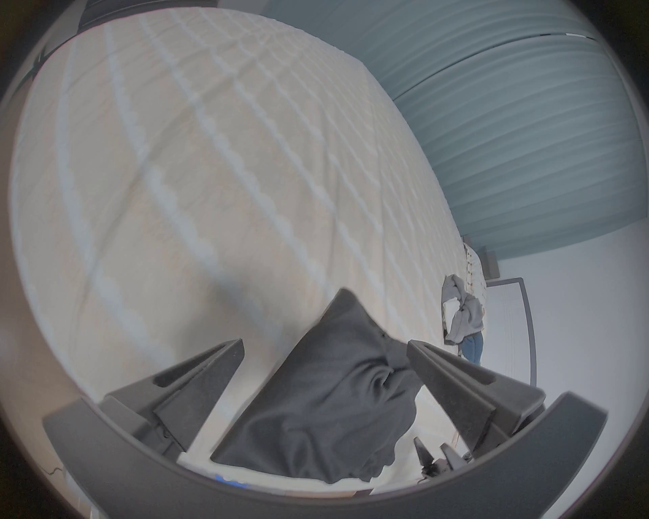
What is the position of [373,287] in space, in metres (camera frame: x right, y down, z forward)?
(0.074, 0.041, 0.256)

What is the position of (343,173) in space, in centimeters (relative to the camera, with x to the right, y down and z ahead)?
(3.1, -13.8, 26.4)

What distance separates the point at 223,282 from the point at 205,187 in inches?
3.41

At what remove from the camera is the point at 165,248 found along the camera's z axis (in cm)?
10.4

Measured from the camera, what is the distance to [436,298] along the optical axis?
452mm

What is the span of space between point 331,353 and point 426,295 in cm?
34.8

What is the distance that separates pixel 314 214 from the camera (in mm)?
208

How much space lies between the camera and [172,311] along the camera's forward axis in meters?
0.10

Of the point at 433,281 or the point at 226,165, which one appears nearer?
the point at 226,165

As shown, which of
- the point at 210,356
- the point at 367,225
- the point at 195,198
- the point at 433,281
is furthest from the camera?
the point at 433,281

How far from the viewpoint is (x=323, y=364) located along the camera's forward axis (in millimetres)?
151

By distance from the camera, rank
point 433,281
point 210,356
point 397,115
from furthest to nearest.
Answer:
point 397,115, point 433,281, point 210,356

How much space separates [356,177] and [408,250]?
0.20 meters

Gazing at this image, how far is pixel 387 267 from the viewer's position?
29.6cm

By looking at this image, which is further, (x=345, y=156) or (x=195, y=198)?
(x=345, y=156)

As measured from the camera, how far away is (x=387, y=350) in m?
0.24

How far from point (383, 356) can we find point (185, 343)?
0.22m

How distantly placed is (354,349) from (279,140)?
26.6 cm

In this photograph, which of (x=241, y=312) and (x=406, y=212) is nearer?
(x=241, y=312)

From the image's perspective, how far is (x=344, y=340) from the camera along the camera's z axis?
0.17 meters

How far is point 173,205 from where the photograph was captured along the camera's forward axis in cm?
11.2

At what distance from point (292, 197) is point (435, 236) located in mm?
574

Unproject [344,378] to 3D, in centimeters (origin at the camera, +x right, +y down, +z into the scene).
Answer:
(2.1, 12.2, 15.9)
